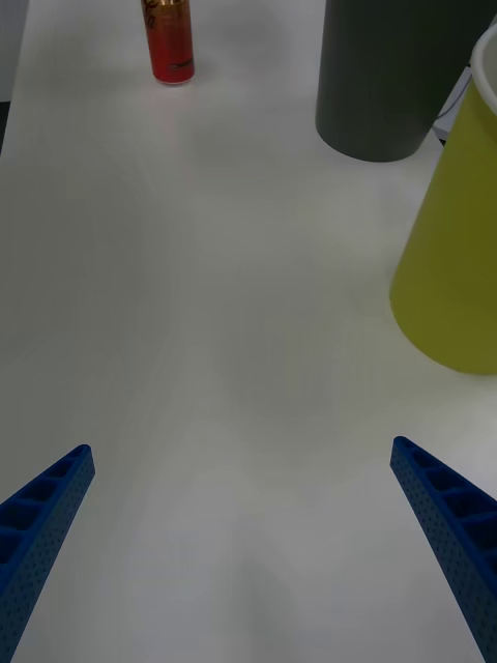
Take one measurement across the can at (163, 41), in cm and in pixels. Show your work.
True size: about 6.2 cm
Opposite edges: (148, 43), (191, 40)
Size in the image = sqrt((191 - 148)^2 + (43 - 40)^2) = 43 px
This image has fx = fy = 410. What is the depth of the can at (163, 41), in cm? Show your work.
Depth = focal length * true size / size in the image = 410 * 6.2 / 43 = 59.1 cm
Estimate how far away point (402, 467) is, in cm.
15.6
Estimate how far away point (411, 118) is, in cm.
49.7
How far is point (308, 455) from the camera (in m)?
0.349
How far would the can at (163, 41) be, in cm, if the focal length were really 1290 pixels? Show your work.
Depth = focal length * true size / size in the image = 1290 * 6.2 / 43 = 186.0 cm
